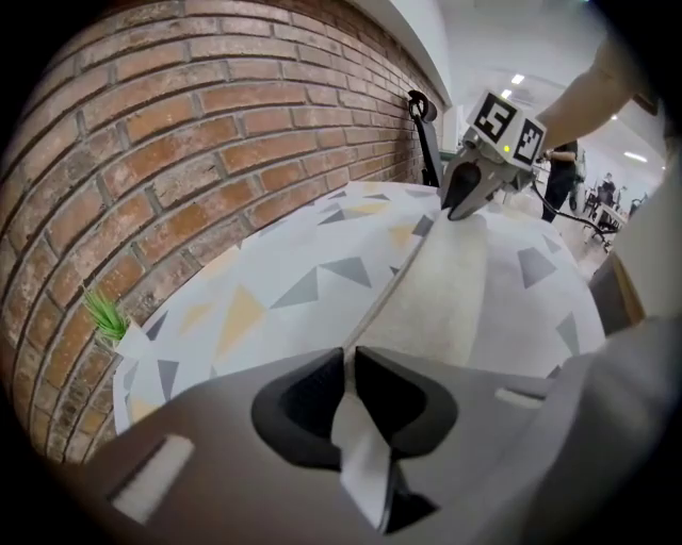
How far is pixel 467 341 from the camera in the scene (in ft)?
0.37

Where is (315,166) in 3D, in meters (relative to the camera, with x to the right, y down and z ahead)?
(-0.068, -0.268, 0.367)

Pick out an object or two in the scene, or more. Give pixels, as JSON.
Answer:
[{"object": "brick wall", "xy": [193, 127]}]

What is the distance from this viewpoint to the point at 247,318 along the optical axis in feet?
0.54

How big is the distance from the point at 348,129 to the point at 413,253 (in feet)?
1.54

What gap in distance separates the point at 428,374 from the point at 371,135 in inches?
27.84

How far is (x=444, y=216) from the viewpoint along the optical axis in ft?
0.75

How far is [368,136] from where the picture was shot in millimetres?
480

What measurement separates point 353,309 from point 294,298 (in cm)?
6.9

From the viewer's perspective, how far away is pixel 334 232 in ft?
0.90

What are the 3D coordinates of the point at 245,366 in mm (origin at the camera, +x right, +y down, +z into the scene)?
(-91, 91, 124)

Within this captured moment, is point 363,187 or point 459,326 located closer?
point 459,326

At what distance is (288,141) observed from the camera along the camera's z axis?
282 mm

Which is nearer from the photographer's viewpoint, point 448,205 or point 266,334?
point 266,334

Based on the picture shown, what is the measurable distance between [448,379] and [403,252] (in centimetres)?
17.4

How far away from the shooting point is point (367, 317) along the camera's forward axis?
148 millimetres

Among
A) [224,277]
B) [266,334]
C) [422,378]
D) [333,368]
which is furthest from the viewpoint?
[224,277]

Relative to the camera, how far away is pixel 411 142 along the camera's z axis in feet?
2.63
